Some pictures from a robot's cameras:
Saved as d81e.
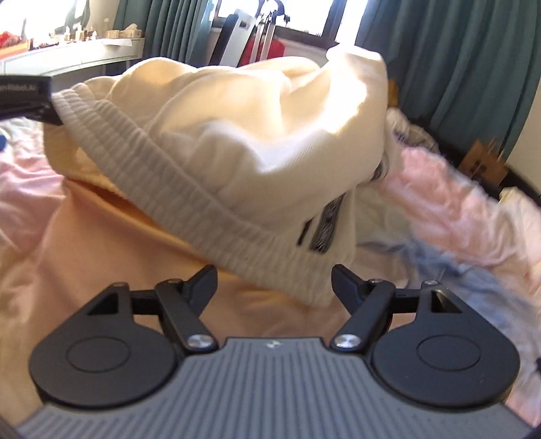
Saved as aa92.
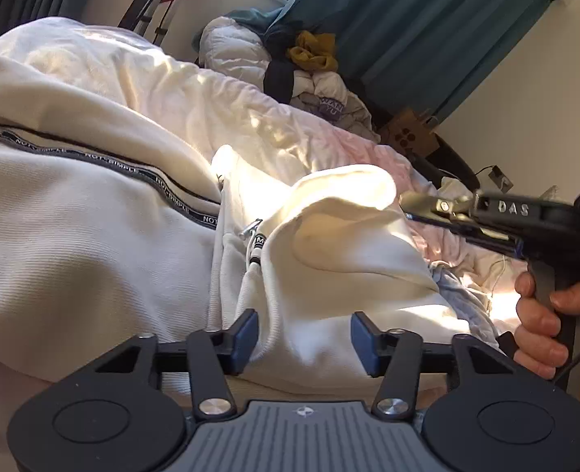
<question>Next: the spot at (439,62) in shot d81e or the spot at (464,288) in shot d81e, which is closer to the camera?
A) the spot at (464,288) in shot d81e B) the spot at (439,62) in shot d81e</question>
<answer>A</answer>
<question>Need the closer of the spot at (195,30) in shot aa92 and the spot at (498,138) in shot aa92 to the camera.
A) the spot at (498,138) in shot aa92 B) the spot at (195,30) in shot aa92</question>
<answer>B</answer>
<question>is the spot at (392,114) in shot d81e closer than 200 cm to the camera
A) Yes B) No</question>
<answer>A</answer>
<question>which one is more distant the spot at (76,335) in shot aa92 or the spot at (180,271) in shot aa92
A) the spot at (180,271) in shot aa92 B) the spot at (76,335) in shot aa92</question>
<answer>A</answer>
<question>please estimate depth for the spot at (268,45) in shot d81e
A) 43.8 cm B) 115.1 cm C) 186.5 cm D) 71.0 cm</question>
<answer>B</answer>
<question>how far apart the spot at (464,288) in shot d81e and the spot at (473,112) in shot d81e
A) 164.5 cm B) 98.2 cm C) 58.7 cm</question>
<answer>A</answer>
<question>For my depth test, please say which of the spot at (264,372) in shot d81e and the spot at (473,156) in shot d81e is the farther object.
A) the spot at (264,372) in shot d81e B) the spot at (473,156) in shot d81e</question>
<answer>B</answer>
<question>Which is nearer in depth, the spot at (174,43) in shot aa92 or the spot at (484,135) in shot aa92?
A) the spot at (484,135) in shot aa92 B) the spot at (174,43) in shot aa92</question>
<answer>B</answer>
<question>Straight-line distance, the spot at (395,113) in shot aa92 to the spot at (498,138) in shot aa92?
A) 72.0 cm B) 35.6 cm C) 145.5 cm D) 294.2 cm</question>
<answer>A</answer>
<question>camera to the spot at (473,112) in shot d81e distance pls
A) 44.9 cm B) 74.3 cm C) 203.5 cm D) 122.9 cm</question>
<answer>D</answer>
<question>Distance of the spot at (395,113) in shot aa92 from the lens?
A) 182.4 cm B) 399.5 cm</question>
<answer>A</answer>
